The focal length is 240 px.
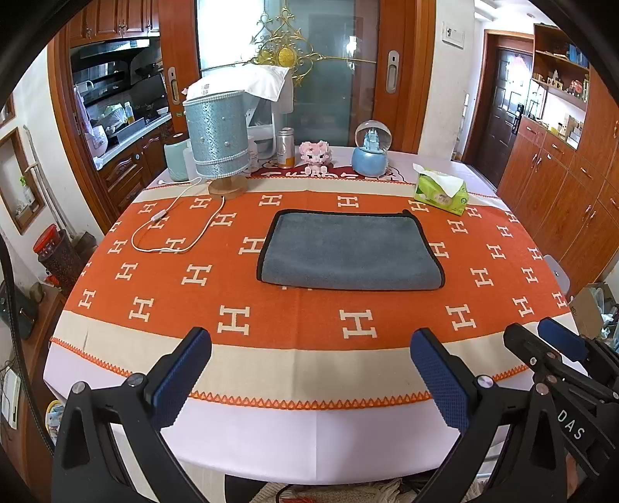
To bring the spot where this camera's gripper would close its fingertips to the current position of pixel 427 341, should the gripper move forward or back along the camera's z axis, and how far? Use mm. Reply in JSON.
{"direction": "back", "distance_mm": 37}

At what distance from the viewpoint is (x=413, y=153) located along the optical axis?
772 mm

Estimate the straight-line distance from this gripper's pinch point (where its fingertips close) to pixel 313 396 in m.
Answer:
0.17

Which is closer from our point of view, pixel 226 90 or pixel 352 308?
pixel 352 308

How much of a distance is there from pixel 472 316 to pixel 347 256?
23.6 centimetres

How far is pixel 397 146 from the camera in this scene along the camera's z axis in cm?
76.9

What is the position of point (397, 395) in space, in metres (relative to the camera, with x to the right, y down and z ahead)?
(0.110, 0.165, 0.246)

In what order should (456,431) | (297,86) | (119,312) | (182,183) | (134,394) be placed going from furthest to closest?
(297,86)
(182,183)
(119,312)
(456,431)
(134,394)

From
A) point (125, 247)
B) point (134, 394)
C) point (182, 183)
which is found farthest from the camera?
point (182, 183)

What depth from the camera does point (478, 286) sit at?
0.35 meters

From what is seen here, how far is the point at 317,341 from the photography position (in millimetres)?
301

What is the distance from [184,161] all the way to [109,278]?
370mm

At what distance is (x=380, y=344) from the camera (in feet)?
0.97

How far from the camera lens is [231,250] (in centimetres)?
41.4

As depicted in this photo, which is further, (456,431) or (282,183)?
(282,183)

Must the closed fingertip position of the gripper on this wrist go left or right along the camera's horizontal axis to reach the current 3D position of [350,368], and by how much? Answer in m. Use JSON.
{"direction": "right", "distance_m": 0.054}

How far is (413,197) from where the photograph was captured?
54.3 centimetres

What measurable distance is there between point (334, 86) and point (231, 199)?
21.45 inches

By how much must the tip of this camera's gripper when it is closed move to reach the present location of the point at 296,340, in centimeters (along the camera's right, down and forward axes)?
(-1.5, 6.8, 17.0)

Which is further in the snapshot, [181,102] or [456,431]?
[181,102]

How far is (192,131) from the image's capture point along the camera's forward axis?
39.8 centimetres

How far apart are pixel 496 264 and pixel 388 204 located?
0.28 meters

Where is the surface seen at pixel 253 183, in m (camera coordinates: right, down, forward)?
(-0.140, -0.200, 0.575)

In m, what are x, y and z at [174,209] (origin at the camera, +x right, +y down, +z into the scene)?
(-0.328, -0.129, 0.509)

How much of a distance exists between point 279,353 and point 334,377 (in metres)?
0.07

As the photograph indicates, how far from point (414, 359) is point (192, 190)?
63.8 centimetres

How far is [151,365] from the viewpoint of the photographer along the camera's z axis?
0.858 ft
